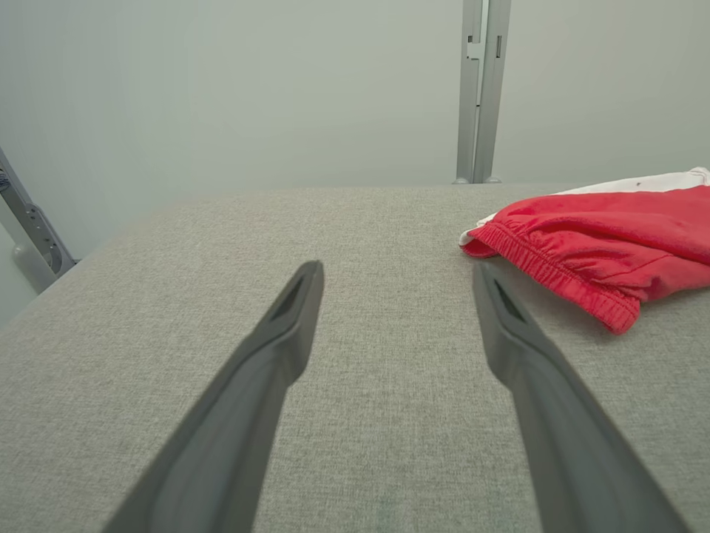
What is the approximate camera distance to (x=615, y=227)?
21.3 cm

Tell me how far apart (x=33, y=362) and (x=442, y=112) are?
671 mm

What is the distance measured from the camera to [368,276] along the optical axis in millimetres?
288

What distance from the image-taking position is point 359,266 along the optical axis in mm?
301

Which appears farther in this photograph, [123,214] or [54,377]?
[123,214]

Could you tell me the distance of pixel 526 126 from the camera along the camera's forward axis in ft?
2.166

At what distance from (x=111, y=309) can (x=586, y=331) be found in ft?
1.174

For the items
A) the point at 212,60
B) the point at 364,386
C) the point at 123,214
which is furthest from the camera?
the point at 123,214

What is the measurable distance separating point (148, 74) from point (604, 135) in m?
0.889

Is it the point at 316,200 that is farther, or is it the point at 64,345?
the point at 316,200

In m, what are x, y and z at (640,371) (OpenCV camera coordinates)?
(0.164, 0.061, 0.192)

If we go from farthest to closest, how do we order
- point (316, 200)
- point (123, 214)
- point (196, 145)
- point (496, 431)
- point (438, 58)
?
point (123, 214) → point (196, 145) → point (438, 58) → point (316, 200) → point (496, 431)

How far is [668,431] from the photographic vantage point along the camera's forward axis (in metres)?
0.166

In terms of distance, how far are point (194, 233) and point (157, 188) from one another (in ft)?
1.792

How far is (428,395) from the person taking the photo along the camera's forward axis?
0.663 ft

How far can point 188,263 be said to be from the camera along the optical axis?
0.345 metres

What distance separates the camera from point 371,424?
0.641ft

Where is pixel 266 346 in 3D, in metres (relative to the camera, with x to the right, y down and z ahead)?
(-0.018, 0.016, 0.076)

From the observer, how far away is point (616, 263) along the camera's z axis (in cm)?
20.0

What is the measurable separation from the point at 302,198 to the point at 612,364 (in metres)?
0.353

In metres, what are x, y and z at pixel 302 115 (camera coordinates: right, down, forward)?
(-0.103, -0.296, 0.705)

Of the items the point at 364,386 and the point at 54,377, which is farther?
the point at 54,377

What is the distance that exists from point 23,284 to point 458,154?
872 millimetres
